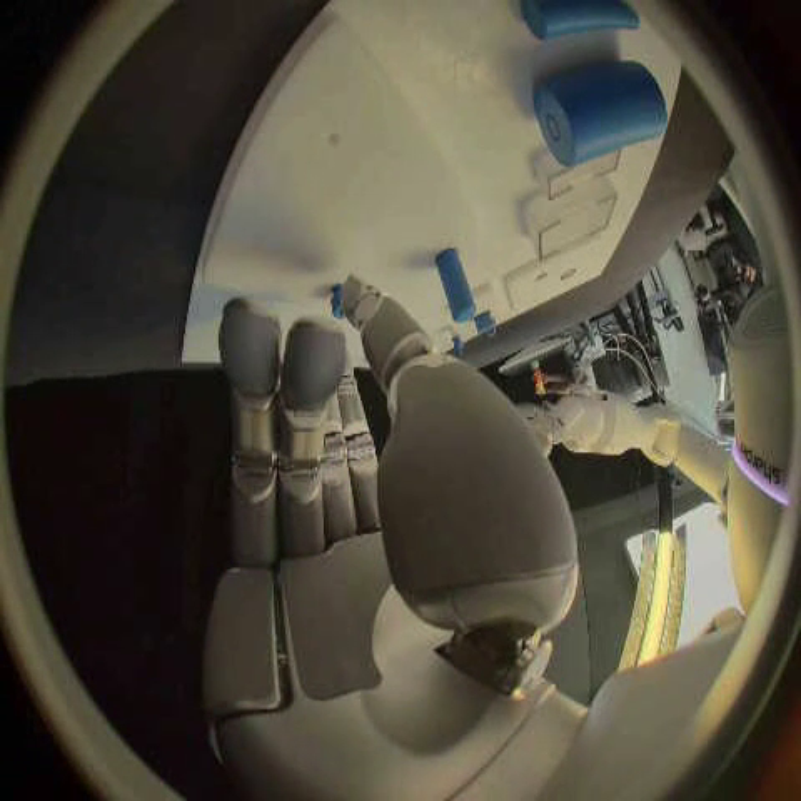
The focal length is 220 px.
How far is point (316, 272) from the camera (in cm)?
12.2
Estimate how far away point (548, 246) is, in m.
0.13
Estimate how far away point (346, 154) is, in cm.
6.8
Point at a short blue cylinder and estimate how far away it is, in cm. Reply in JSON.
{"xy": [451, 274], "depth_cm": 13.1}
